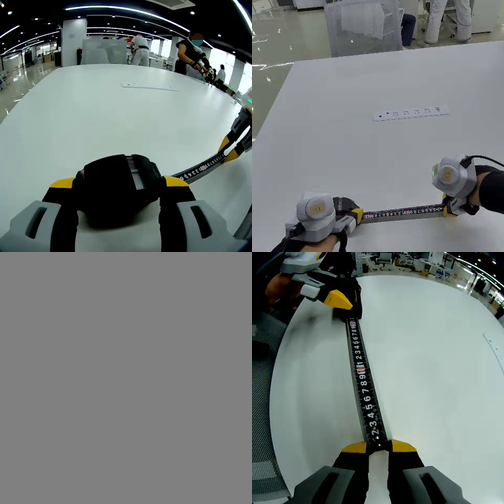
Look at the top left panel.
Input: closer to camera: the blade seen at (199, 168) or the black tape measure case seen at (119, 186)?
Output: That would be the black tape measure case.
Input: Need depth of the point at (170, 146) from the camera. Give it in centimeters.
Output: Maybe 22.1 cm.
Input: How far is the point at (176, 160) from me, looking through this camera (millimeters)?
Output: It's roughly 193 mm from the lens.
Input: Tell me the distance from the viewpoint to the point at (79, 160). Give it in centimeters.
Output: Its depth is about 17.2 cm.
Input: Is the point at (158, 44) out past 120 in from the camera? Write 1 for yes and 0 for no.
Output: 1
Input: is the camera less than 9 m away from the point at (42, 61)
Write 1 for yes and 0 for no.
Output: 1
